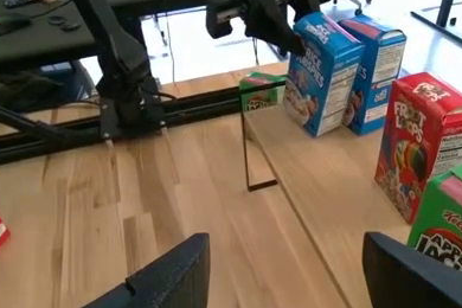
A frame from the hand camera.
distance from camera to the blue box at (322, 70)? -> 40.7 centimeters
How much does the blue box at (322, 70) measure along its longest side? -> 12.7 centimeters
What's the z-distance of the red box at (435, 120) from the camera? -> 30.2 centimeters
